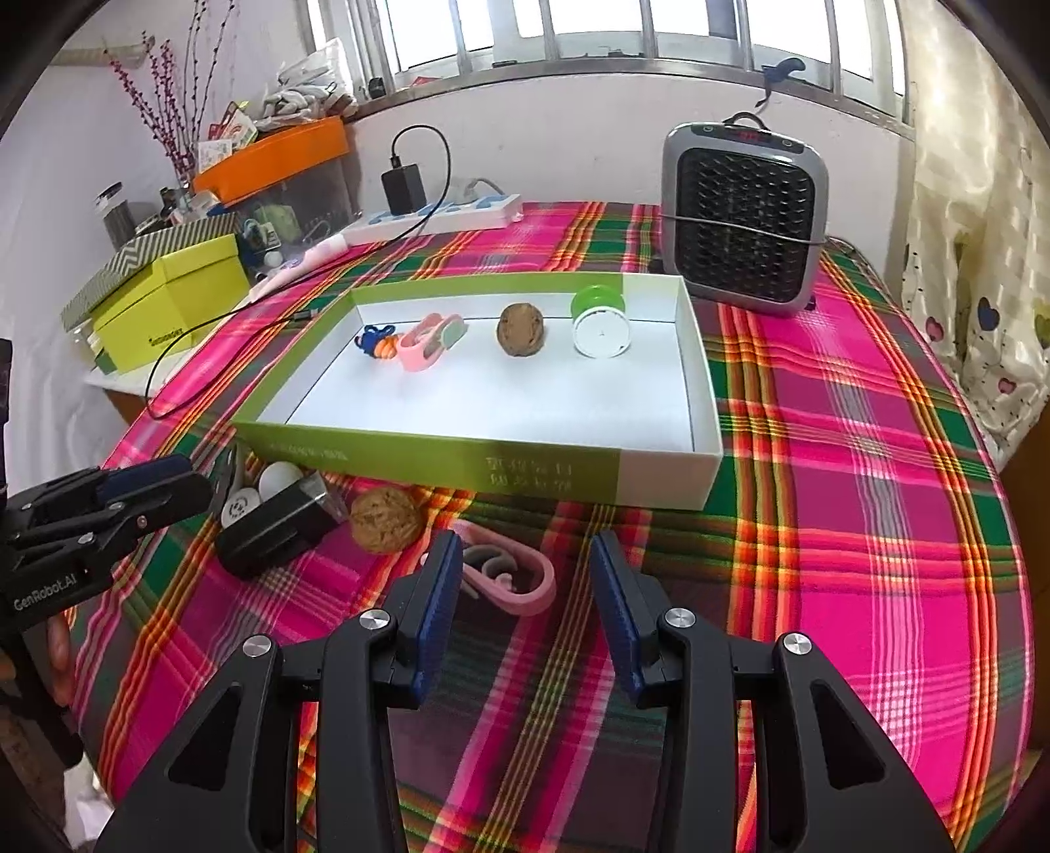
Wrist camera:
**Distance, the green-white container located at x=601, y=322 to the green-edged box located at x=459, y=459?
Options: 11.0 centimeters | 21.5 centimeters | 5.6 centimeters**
11.0 centimeters

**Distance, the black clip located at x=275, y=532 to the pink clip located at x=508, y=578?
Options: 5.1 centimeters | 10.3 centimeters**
10.3 centimeters

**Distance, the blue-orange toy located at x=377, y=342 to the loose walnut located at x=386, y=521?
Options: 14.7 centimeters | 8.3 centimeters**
14.7 centimeters

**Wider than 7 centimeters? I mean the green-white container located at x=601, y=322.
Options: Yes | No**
No

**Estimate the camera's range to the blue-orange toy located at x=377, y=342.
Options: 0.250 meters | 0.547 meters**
0.250 meters

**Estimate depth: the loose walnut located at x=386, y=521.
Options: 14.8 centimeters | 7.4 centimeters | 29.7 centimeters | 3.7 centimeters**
14.8 centimeters

